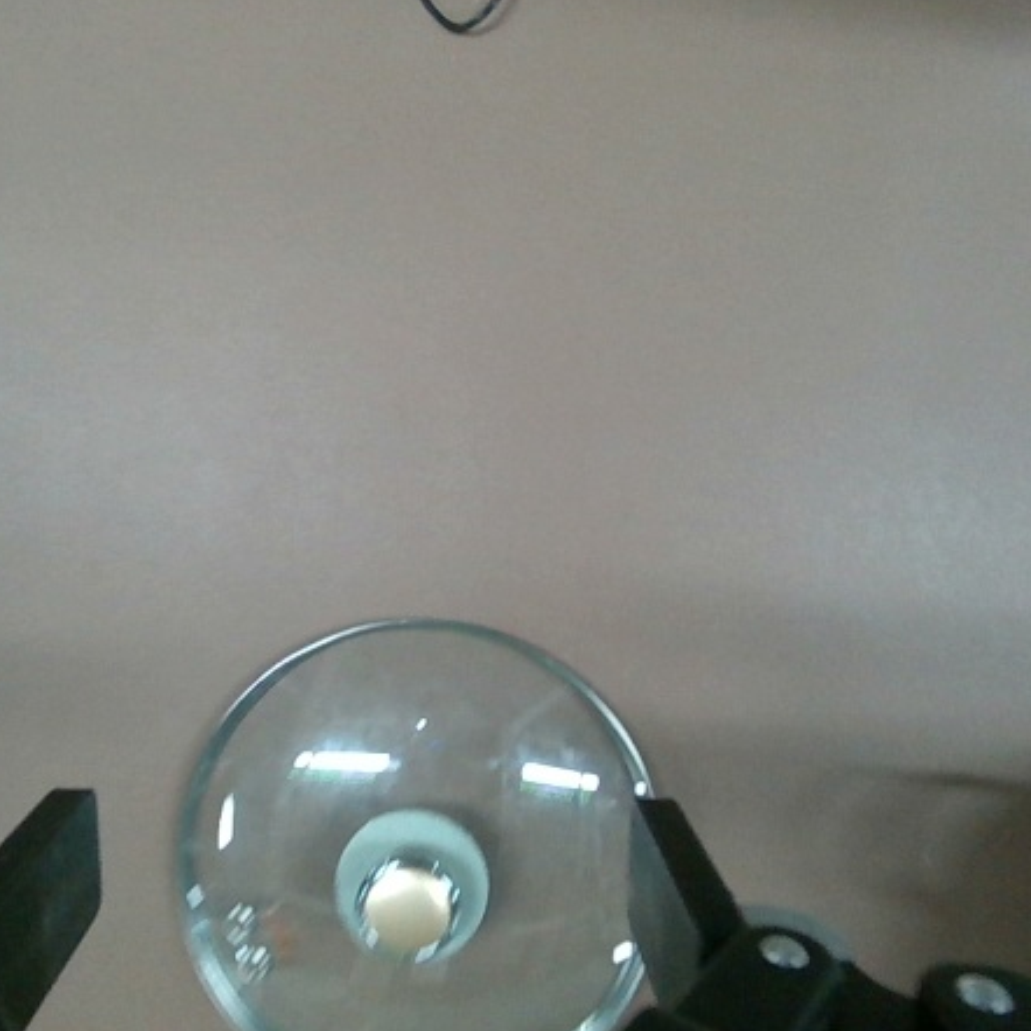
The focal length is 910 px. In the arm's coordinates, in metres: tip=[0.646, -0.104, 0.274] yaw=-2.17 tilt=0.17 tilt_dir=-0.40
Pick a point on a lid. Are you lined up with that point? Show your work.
Lid: pixel (311, 752)
Where the gripper would land: (425, 676)
Gap right in the picture ≈ -0.058 m
Gap up in the picture ≈ -0.036 m
Picture right, in the arm's axes = (cos(yaw), sin(yaw)) = (cos(-2.17), sin(-2.17)) = (-0.564, -0.826)
Picture up, in the arm's axes = (-sin(yaw), cos(yaw)) = (0.826, -0.564)
Move = gap right × picture right + gap up × picture up = -0.058 × (-0.564, -0.826) + (-0.036) × (0.826, -0.564) = (0.003, 0.068) m
Target = tip + move = (0.646, -0.104) + (0.003, 0.068) = (0.649, -0.036) m
Distance to move = √(0.003² + 0.068²) = 0.068 m
Lined up (within 0.02 m)? 0.068 ≥ 0.02, so no
